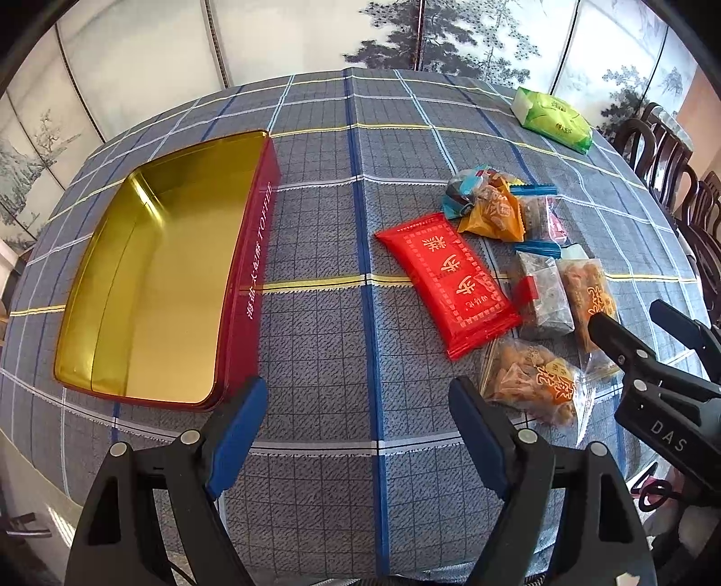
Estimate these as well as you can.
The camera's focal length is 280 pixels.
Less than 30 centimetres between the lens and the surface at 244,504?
yes
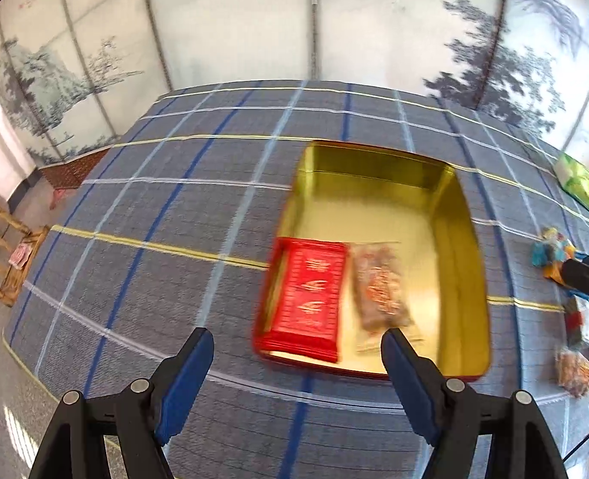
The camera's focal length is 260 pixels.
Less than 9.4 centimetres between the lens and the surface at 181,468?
no
